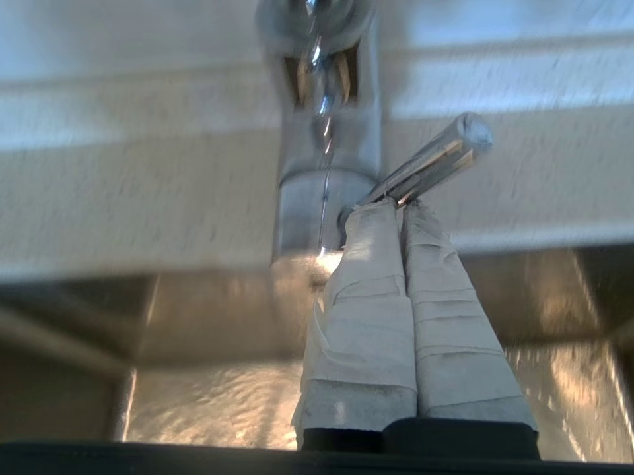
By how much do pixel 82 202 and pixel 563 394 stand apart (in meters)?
0.423

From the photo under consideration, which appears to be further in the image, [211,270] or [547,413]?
[547,413]

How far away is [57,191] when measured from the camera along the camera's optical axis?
0.972 feet

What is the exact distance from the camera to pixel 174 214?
0.898 feet

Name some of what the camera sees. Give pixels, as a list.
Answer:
- thin straight chrome side lever [427, 164]

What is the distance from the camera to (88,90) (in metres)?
0.296

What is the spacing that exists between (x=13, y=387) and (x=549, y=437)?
432mm

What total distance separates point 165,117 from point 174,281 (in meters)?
0.113

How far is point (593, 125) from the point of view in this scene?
255 millimetres

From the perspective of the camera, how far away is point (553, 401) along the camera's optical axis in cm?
37.2

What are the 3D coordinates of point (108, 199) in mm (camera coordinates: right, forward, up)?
(-134, 287, 25)

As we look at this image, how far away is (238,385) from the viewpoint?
419mm

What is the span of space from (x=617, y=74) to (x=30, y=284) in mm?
393

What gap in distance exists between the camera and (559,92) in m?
0.264

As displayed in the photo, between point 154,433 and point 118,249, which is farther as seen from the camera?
point 154,433

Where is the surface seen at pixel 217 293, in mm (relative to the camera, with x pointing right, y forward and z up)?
(-65, 286, -37)

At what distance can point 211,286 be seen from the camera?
279 mm
